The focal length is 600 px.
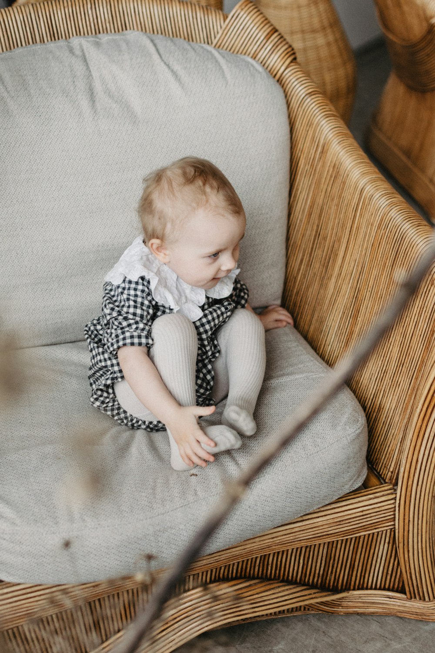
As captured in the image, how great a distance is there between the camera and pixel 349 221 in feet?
3.83

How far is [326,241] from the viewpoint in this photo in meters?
1.24

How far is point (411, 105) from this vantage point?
2240 mm

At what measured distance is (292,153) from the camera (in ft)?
4.29

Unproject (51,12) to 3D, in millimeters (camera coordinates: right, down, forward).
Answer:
(-343, -651, 1253)

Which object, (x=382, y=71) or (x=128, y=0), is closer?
(x=128, y=0)

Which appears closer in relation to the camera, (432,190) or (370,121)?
(432,190)

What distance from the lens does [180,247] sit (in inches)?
40.1

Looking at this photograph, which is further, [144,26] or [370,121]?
[370,121]

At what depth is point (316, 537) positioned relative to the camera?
1043 millimetres

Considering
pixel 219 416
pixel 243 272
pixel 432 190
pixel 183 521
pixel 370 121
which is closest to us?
pixel 183 521

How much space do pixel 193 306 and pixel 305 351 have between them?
10.0 inches

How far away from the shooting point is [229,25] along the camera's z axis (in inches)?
51.5

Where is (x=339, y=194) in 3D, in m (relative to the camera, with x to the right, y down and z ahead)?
(0.24, -0.26, 1.19)

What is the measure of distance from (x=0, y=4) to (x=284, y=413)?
1352mm

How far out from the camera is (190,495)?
92 centimetres

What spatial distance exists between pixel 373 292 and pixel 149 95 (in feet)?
1.89

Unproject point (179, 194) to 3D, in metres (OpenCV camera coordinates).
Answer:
(-0.06, -0.22, 0.99)

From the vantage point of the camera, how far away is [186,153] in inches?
46.7

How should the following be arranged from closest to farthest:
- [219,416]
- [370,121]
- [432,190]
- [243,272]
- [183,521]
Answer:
[183,521]
[219,416]
[243,272]
[432,190]
[370,121]

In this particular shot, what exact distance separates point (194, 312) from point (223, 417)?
0.69 ft

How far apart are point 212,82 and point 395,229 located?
1.57 ft

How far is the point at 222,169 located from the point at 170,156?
11 centimetres
